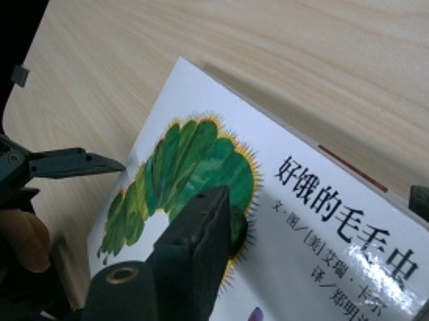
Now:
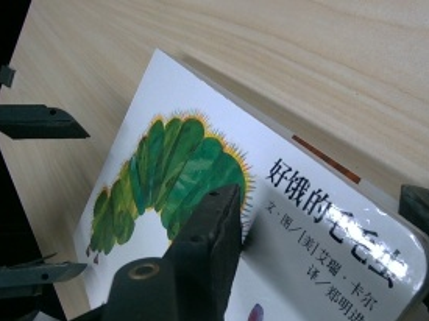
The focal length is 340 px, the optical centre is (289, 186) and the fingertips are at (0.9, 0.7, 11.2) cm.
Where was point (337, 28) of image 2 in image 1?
[363, 46]
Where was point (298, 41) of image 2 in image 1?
[323, 56]
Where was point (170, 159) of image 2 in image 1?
[183, 161]
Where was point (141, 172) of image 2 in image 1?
[155, 174]
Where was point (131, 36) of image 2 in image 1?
[152, 43]
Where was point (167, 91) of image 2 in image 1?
[186, 95]
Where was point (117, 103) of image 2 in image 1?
[137, 109]
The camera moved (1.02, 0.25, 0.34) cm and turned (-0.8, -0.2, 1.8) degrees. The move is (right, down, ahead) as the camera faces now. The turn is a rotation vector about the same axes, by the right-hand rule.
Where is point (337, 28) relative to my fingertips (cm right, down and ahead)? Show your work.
In image 1: (363, 46)
Lens distortion: small
Corrected for the turn = (363, 46) rotated by (0.8, 0.2, -1.8) degrees = (360, 38)
Disparity in x = 360 - 337 = 23 px
Pixels from centre = 360 - 289 = 71 px
Depth = (focal length * move right - pixels from centre * move ahead) / disparity = (340 * 1.02 - 71 * 0.34) / 23 = (346.8 - 24.14) / 23 = 322.66 / 23 = 14.0 cm
Right of the camera = (x - centre x) * depth / focal length = (337 - 289) * 14.0 / 340 = 2.0 cm
Down from the camera = (y - centre y) * depth / focal length = (28 - 186) * 14.0 / 340 = -6.5 cm
From the fingertips = (right, down, depth) - fingertips = (2.0, -6.5, 14.0) - (0.9, 0.7, 11.2) = (1.1, -7.2, 2.8) cm
Is that point where the fingertips would close? no
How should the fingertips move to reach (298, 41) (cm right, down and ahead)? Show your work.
In image 1: (323, 56)
Lens distortion: small
Corrected for the turn = (323, 56) rotated by (0.8, 0.2, -1.8) degrees = (320, 49)
Disparity in x = 320 - 298 = 22 px
Pixels from centre = 320 - 289 = 31 px
Depth = (focal length * move right - pixels from centre * move ahead) / disparity = (340 * 1.02 - 31 * 0.34) / 22 = (346.8 - 10.54) / 22 = 336.26 / 22 = 15.3 cm
Right of the camera = (x - centre x) * depth / focal length = (298 - 289) * 15.3 / 340 = 0.4 cm
Down from the camera = (y - centre y) * depth / focal length = (41 - 186) * 15.3 / 340 = -6.5 cm
From the fingertips = (right, down, depth) - fingertips = (0.4, -6.5, 15.3) - (0.9, 0.7, 11.2) = (-0.5, -7.2, 4.1) cm
Is that point where the fingertips would close? no
